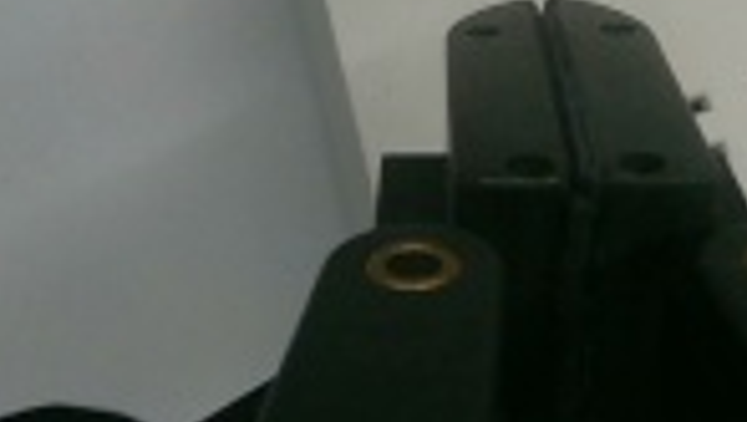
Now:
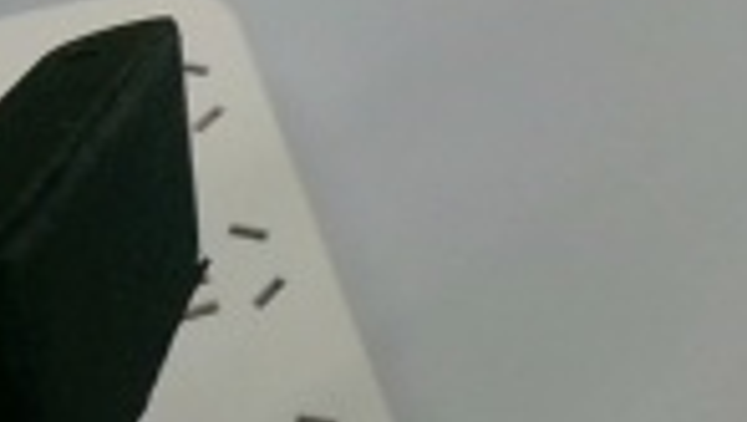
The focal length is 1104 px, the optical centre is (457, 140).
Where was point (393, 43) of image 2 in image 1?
out of view
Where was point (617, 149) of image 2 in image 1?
out of view
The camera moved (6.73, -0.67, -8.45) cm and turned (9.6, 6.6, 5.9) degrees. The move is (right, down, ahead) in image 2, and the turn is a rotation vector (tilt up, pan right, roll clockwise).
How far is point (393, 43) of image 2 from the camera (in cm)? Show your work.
In image 1: out of view, so can't triangulate
Depth ≈ 29.5 cm
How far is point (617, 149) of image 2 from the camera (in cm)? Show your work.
In image 1: out of view, so can't triangulate
Depth ≈ 28.9 cm
